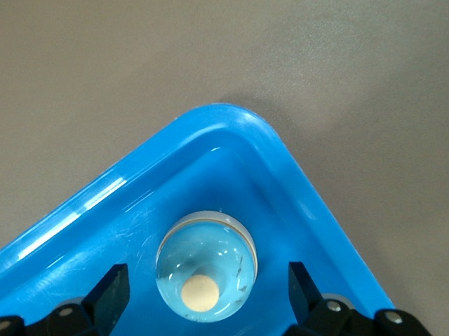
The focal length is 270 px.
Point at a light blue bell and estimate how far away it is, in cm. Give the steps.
Location: (205, 266)
Edges: (206, 211), (206, 322)
Size in the image = 322 − 211 = 111 px
Real size ≈ 6.3 cm
Depth = focal length × real size / size in the image = 270 × 6.3 / 111 = 15.3 cm
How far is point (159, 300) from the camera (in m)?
0.187
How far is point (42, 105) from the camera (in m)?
0.176
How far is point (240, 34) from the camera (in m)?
0.166
